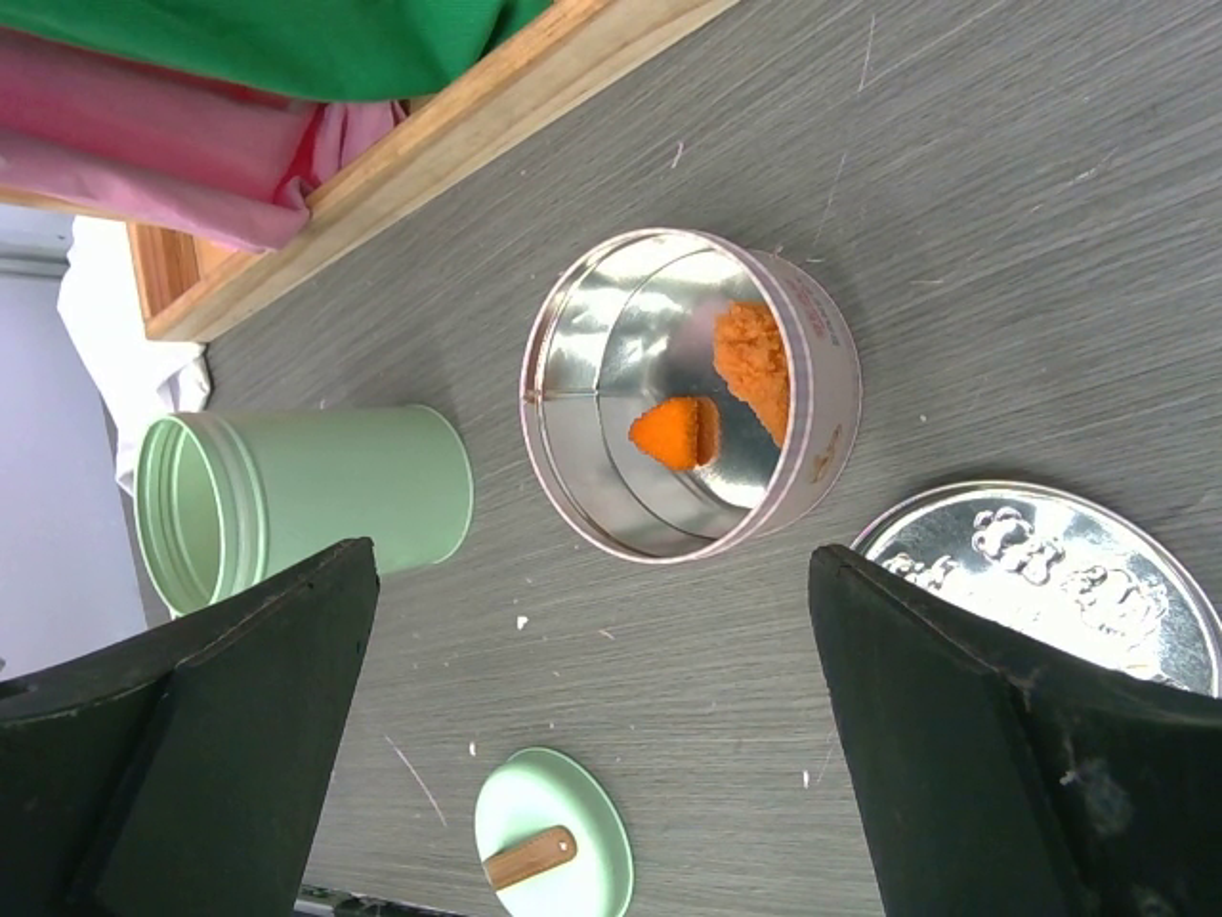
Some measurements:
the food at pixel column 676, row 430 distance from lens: 34 centimeters
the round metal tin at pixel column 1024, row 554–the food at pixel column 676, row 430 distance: 15 centimeters
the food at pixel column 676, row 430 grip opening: 4 centimeters
